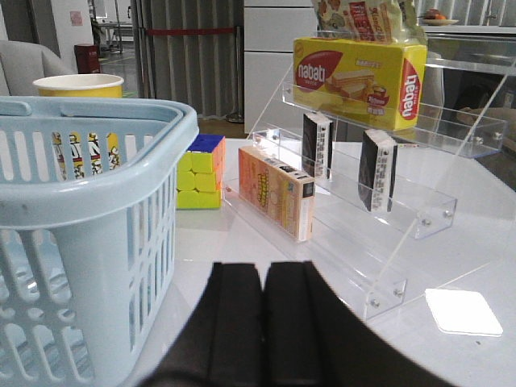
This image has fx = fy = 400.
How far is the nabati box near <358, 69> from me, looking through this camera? 46.7 cm
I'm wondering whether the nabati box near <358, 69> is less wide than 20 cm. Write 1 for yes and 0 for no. 1
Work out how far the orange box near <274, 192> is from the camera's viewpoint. 51.6 cm
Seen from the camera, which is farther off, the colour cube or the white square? The colour cube
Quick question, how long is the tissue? 8.5 cm
